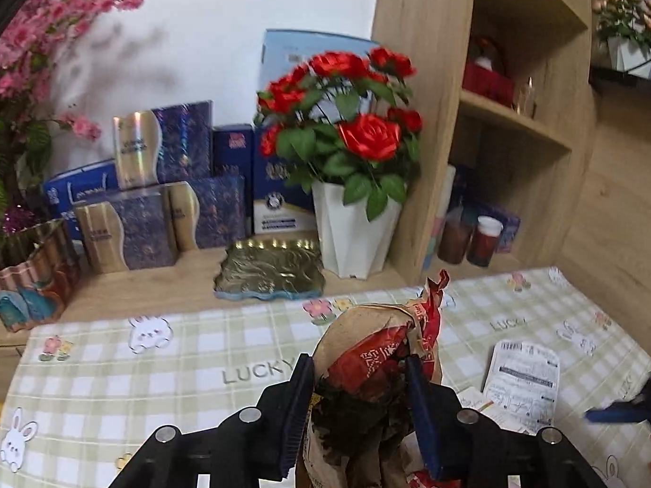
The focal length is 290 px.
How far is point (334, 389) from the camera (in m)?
0.108
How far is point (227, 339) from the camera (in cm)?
35.7
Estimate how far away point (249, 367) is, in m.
0.327
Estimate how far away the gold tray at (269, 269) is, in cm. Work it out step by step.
True span ≈ 21.0 cm
Edges: (218, 272), (322, 264)
Span in pixels = √((322 − 218)² + (272 − 264)²) = 104 px
Depth = focal length × true span / span in pixels = 290 × 21.0 / 104 = 58.6 cm
